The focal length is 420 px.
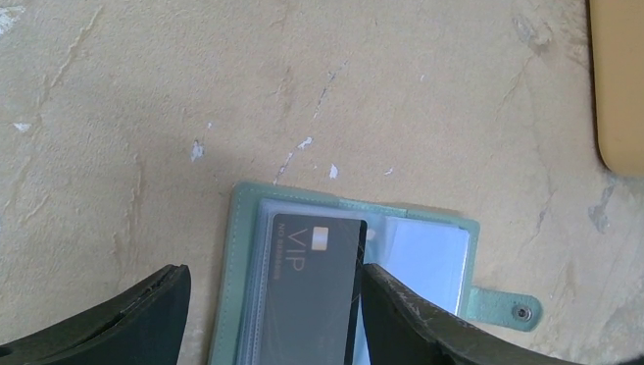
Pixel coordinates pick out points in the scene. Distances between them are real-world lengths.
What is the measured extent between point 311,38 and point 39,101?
0.398 ft

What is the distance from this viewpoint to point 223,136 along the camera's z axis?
18.5cm

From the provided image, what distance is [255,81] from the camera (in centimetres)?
19.2

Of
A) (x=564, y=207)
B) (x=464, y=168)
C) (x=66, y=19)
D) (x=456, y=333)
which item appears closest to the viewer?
(x=456, y=333)

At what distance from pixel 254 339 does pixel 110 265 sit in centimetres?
6.8

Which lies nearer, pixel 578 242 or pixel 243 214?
pixel 243 214

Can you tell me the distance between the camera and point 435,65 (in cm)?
25.4

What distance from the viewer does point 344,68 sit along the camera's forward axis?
219 millimetres

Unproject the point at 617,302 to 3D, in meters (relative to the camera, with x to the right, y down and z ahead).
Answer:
(0.263, 0.108, 0.385)

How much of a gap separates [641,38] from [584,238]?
152 mm

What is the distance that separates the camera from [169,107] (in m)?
0.17

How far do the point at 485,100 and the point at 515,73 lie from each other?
0.119 feet

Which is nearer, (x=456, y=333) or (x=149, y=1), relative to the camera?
(x=456, y=333)

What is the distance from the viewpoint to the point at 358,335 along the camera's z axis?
212 millimetres

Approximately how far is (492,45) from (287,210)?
18.4 centimetres

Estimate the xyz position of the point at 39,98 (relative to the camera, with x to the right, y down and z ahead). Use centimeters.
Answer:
(-10.2, -3.0, 14.7)

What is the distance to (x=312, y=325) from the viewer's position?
0.20 meters

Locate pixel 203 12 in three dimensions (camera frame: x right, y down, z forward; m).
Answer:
(-0.051, -0.072, 0.179)

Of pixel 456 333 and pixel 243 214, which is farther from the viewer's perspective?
pixel 243 214

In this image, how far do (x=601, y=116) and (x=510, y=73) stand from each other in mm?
106

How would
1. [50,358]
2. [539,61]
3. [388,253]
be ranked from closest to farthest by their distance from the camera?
[50,358] → [388,253] → [539,61]

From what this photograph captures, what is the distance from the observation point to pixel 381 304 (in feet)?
0.38

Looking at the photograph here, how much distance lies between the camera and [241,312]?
185mm
